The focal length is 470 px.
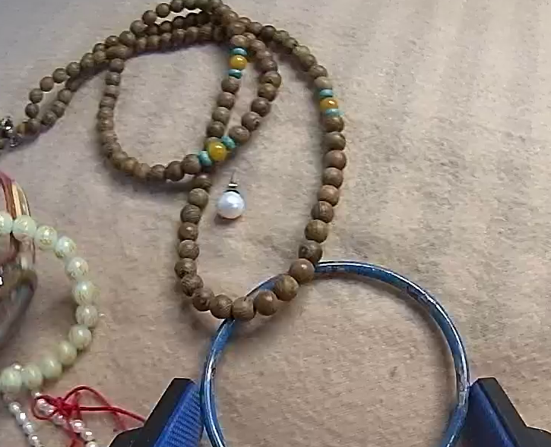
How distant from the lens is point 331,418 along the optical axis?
118mm

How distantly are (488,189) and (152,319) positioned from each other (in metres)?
0.112

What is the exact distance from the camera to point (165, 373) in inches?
5.22

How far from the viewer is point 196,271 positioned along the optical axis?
141 mm

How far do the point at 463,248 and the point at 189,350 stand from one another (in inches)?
3.41

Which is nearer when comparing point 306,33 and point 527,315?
point 527,315

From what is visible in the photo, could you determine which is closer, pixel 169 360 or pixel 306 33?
pixel 169 360

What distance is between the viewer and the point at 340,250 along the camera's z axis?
5.37 inches

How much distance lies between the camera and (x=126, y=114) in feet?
0.576

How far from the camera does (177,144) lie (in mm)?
164

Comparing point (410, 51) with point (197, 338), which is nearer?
point (197, 338)

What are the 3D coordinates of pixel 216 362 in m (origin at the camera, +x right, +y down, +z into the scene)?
(-0.017, 0.040, 0.130)

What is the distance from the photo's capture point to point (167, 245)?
0.149 meters

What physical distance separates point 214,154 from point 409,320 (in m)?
0.079

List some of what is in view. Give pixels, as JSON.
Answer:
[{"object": "long brown bead necklace", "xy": [199, 189]}, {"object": "bracelet", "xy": [83, 284]}]

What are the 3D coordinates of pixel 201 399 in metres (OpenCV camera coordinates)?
(-0.021, 0.048, 0.123)

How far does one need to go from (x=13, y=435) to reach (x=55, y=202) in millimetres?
88

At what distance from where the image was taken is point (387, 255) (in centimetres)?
13.3
